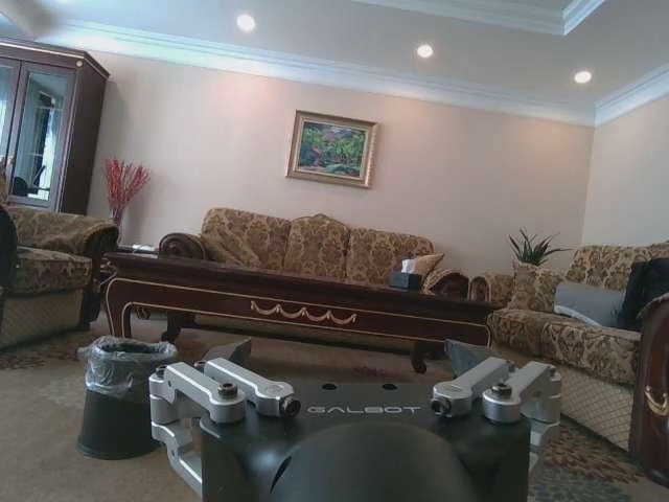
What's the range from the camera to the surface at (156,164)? 3871 millimetres.
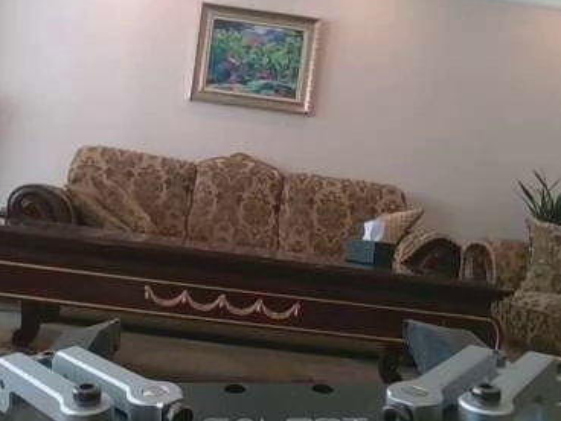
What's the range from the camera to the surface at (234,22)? 3929 millimetres.
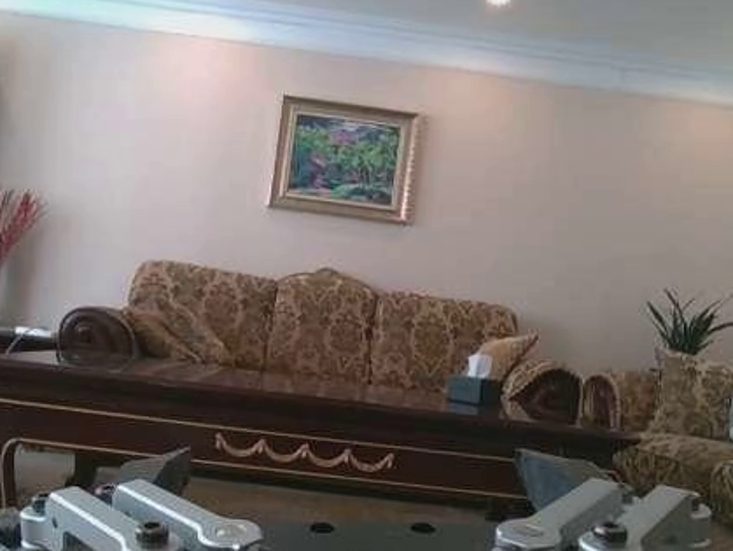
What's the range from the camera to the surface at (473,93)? 4112 millimetres.
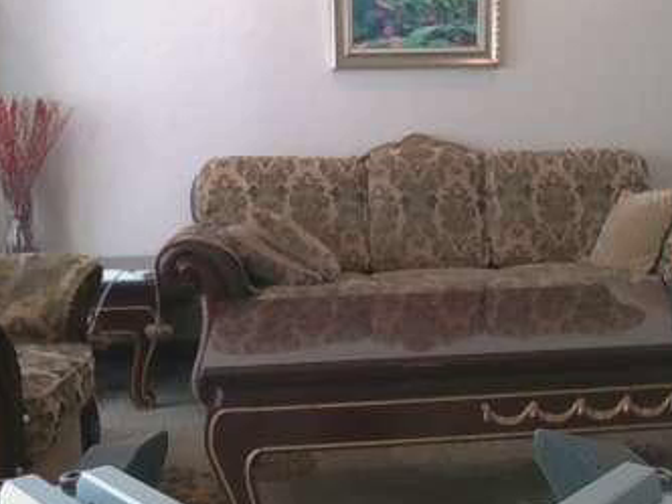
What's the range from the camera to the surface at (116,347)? 3525 millimetres.
